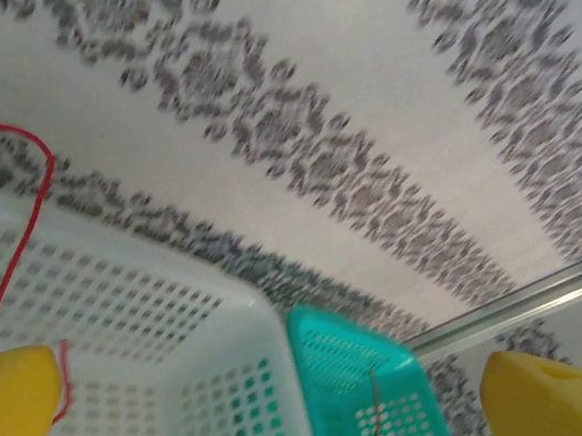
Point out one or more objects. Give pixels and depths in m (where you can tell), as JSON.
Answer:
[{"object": "red cable", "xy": [23, 239]}, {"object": "white basket", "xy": [144, 312], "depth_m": 0.285}]

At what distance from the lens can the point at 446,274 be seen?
0.528 metres

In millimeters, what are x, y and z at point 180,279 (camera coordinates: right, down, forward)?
(-73, 40, 278)

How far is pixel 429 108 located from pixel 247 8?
0.148 meters

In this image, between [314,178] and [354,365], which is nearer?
[314,178]

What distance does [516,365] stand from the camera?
0.086 metres

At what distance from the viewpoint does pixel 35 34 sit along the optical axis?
0.619ft

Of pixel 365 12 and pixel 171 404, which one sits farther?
pixel 171 404

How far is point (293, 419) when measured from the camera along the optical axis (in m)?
0.288

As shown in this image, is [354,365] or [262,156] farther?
[354,365]

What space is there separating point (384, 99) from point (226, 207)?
0.136 metres

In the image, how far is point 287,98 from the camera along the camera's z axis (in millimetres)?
258

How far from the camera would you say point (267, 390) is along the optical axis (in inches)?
11.94

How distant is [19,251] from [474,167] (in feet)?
1.102

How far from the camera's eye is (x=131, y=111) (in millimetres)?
235

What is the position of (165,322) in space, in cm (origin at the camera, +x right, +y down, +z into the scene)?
(-9.0, 7.4, 30.1)

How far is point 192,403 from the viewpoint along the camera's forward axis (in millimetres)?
320

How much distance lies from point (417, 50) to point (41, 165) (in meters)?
0.234
